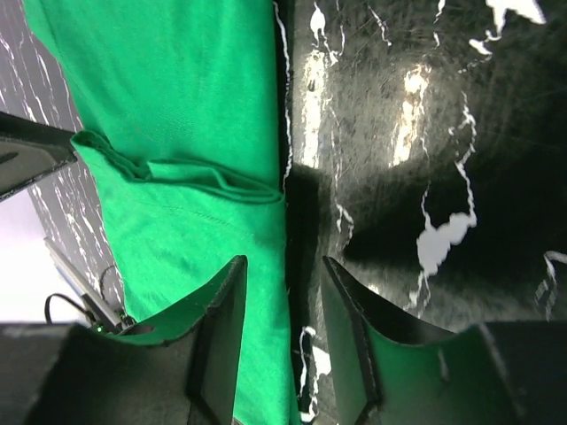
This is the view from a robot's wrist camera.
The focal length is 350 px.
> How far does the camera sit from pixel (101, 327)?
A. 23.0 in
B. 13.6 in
A. 23.0 in
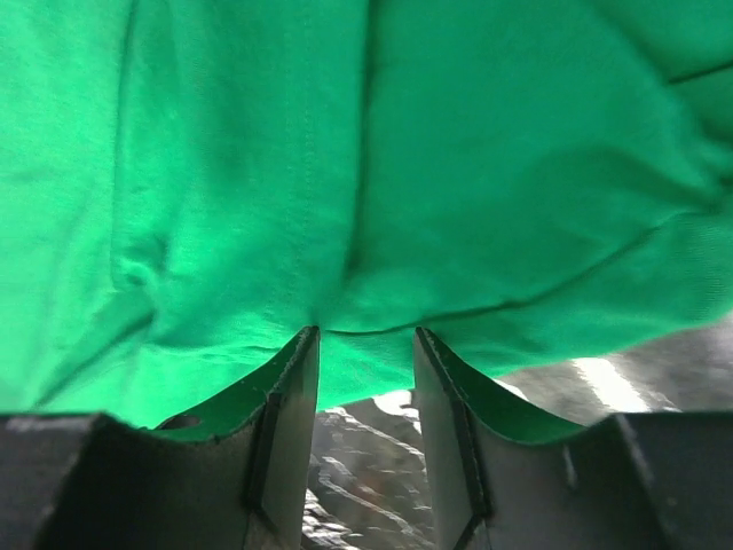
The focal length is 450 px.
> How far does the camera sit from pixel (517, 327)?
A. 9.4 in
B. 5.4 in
B. 5.4 in
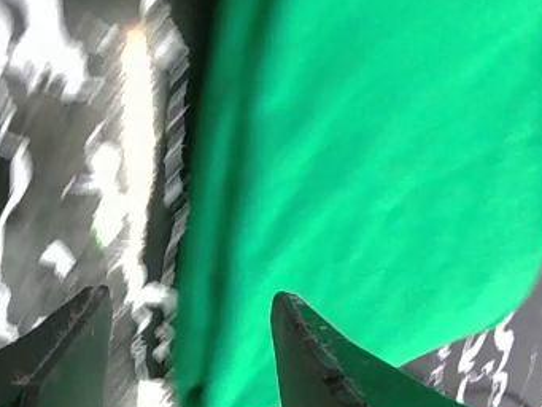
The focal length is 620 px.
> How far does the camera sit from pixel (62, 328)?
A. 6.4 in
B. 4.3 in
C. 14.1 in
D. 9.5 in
B. 4.3 in
